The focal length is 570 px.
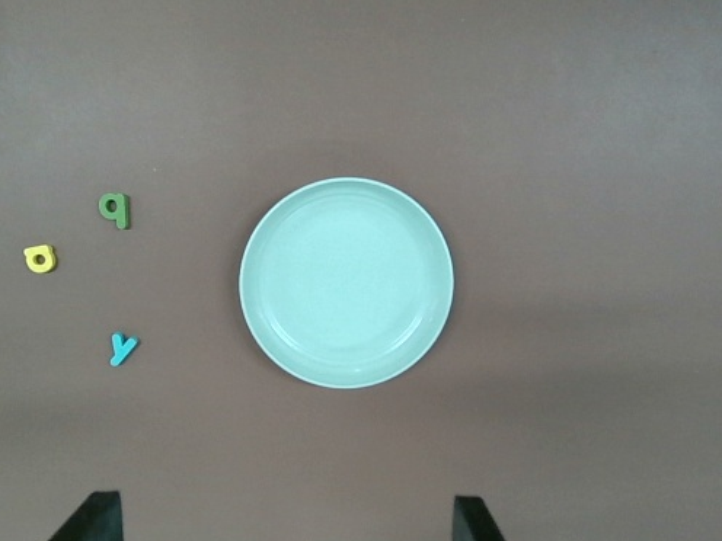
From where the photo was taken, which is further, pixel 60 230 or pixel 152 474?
pixel 152 474

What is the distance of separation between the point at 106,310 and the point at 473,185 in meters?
0.37

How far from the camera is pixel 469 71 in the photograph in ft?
1.74

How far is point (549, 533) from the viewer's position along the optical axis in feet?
2.00

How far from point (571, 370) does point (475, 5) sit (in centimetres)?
36.3

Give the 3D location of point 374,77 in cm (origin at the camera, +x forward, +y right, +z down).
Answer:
(52.4, 1.2, -17.5)

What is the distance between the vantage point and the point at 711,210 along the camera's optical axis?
569mm

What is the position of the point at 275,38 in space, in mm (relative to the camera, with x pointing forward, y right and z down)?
(511, -77, -207)

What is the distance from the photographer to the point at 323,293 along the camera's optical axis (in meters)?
0.54

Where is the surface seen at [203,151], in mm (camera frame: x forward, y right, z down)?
(520, -146, -109)

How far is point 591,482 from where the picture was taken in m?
0.60

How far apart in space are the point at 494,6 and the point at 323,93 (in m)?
0.17

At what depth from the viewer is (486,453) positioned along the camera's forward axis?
0.59m

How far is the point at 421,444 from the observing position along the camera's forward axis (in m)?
0.58

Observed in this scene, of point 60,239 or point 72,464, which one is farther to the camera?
point 72,464

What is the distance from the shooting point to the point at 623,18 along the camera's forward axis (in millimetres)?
535

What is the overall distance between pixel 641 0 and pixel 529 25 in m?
0.10

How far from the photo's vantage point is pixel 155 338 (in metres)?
0.54

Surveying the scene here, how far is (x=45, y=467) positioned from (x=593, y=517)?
1.921 ft

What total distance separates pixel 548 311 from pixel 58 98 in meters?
0.51

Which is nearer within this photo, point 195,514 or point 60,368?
point 60,368
